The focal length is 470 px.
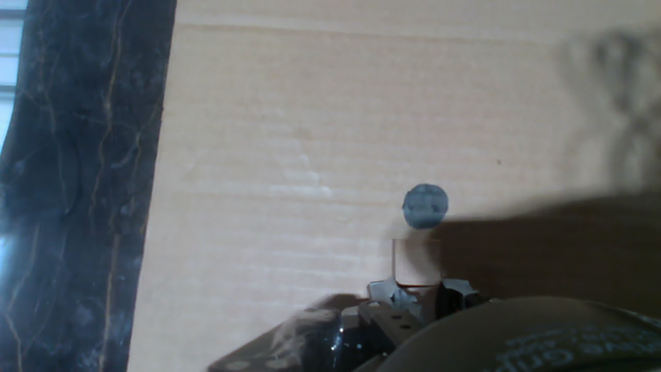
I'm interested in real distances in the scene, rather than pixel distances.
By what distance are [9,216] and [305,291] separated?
15.4 centimetres

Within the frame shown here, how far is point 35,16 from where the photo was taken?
0.257m

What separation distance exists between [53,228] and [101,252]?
0.028 meters

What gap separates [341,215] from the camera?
8.94 inches

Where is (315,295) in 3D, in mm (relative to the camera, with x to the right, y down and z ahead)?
(-10, 50, 221)

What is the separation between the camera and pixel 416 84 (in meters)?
0.238

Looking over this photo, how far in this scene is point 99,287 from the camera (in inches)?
8.99

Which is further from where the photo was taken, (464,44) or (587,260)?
(464,44)

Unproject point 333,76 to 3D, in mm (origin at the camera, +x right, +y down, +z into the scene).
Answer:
(-2, -57, 239)

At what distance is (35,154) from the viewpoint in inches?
9.52

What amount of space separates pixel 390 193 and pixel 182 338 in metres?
0.120

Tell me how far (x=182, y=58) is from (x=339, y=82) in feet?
0.273

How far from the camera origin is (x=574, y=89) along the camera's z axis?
0.771 feet

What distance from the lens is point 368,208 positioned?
22.7 centimetres

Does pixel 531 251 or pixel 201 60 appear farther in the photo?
pixel 201 60

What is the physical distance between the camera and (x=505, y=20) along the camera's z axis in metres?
0.242

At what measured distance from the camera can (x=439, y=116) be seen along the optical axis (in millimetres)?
234

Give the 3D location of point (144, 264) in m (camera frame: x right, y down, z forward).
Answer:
(-0.093, 0.036, 0.227)

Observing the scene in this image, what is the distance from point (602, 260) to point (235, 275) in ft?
0.567

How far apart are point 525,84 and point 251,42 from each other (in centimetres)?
14.1
